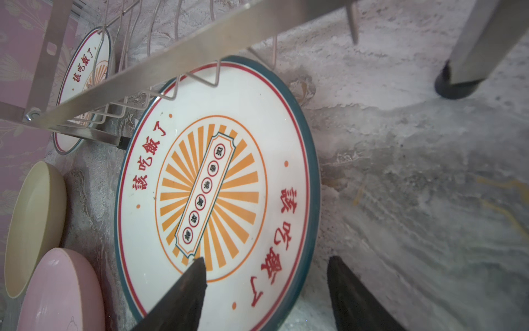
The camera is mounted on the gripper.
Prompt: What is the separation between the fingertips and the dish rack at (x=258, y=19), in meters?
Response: 0.098

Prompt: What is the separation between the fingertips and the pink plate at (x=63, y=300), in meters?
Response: 0.324

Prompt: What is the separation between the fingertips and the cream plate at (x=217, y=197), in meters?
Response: 0.070

